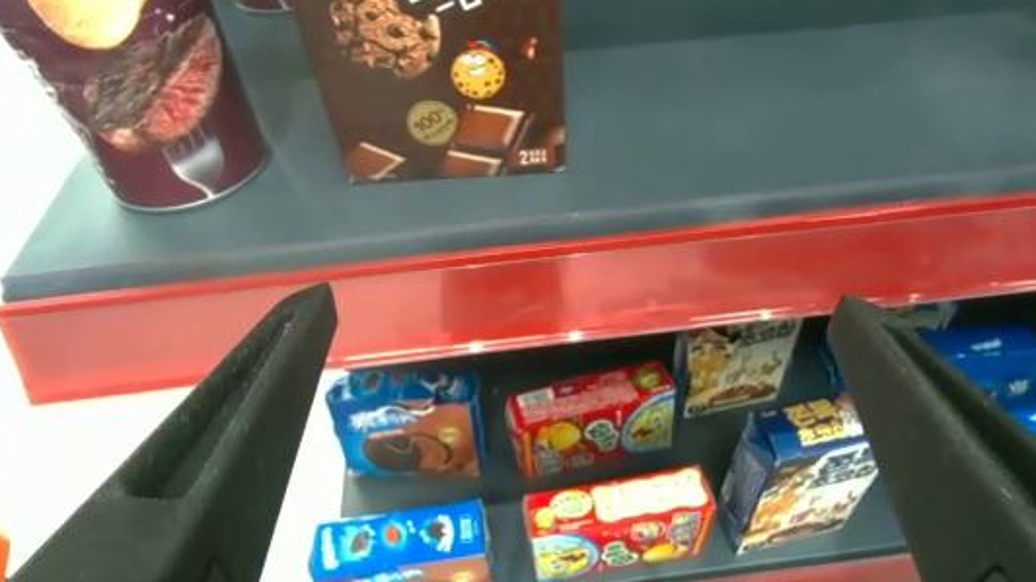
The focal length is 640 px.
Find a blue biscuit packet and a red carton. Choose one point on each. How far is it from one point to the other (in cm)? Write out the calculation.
Blue biscuit packet: at (400, 563), depth ≈ 52.5 cm
Red carton: at (598, 417), depth ≈ 60.6 cm
Difference in the image plane ≈ 20.7 cm
Depth difference = 60.6 − 52.5 = 8.1 cm
Total distance = √(difference in the image plane² + depth difference²) = √(20.7² + 8.1²) = 22.2 cm
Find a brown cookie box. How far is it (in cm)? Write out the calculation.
Position in the image: (435, 59)
Edge pixels: (321, 86), (562, 79)
Size in pixels = √((562 − 321)² + (86 − 79)²) = 241 px
True size ≈ 9.7 cm
Distance = focal length × true size ÷ size in pixels = 640 × 9.7 ÷ 241 = 25.8 cm
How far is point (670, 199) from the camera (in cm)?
26.8
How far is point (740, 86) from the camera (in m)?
0.32
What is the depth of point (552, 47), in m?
0.25
